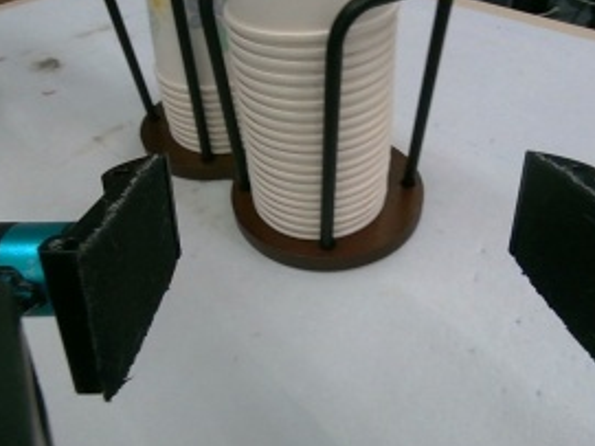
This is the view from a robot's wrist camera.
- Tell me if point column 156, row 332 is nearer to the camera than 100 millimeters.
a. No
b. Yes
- a
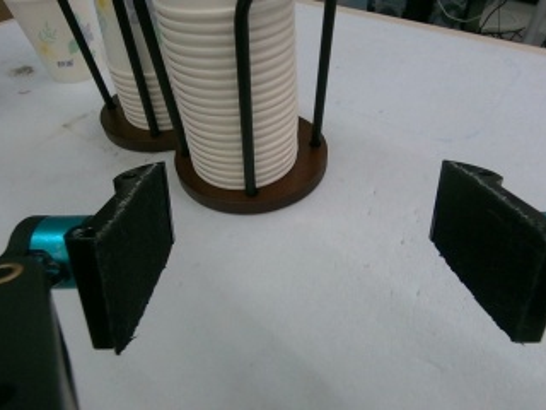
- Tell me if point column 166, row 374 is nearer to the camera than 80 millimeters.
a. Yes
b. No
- b
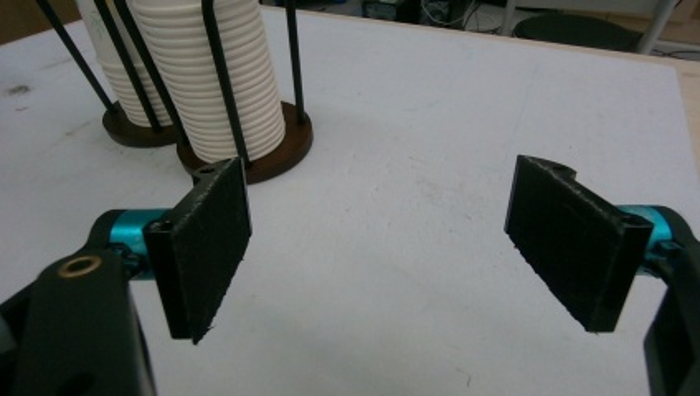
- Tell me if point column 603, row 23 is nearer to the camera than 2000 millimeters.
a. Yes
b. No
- a
